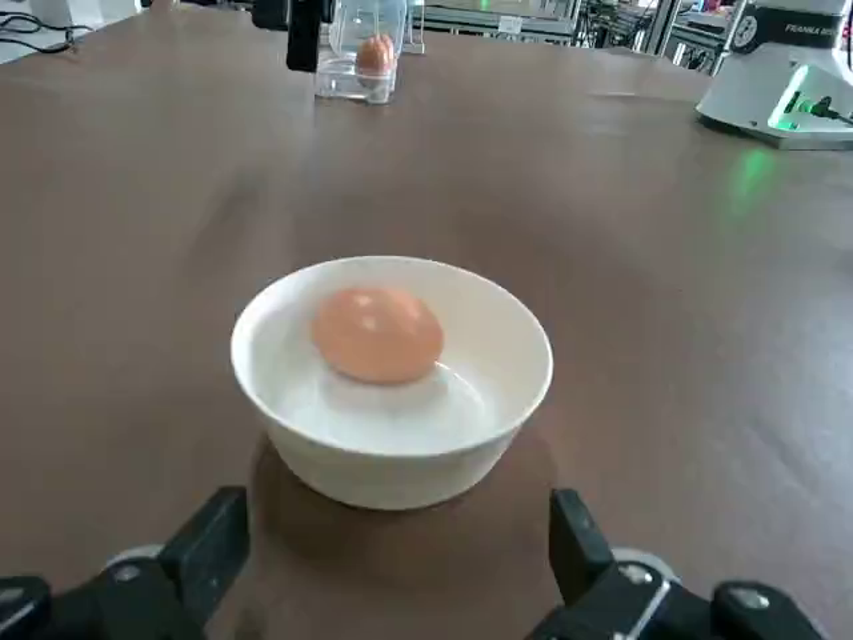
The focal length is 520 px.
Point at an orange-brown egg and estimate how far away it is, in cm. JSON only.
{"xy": [377, 336], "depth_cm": 20.8}
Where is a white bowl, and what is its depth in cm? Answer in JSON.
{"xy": [341, 430], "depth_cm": 20.3}
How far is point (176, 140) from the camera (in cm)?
46.9
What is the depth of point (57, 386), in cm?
21.7
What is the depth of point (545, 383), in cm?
17.6
